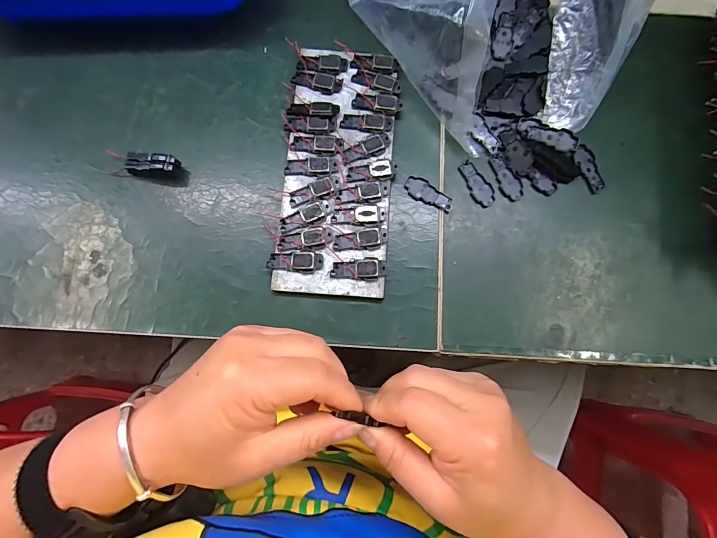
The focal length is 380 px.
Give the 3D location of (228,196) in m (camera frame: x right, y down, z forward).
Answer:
(-0.097, -0.054, 0.283)

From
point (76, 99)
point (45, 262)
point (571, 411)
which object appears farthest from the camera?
point (571, 411)

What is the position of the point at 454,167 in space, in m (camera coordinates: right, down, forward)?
(0.075, -0.078, 0.293)

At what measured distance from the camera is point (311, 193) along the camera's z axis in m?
0.28

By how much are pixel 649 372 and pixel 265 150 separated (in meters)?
1.14

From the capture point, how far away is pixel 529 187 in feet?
0.95

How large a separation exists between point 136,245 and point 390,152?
0.20 m

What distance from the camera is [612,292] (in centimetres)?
27.5

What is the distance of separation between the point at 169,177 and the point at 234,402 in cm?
19.2

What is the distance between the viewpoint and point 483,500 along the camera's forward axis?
0.18 metres

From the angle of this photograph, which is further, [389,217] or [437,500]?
[389,217]

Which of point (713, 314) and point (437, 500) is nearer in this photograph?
point (437, 500)

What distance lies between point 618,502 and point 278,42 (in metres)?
1.23

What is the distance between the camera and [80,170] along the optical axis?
0.941 feet

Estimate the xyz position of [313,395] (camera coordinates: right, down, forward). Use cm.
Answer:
(-2.2, 6.2, 18.4)

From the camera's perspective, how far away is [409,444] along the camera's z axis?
0.680 feet

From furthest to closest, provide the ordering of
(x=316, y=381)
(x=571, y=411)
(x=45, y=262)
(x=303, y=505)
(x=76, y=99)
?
(x=571, y=411) > (x=76, y=99) > (x=45, y=262) > (x=303, y=505) > (x=316, y=381)

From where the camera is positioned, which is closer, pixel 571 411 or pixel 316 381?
pixel 316 381

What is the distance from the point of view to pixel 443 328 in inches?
10.58

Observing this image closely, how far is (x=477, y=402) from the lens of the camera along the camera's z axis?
0.20 m

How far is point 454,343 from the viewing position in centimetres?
26.7

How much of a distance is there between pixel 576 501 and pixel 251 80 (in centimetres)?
36.3

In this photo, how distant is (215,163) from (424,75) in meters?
0.18
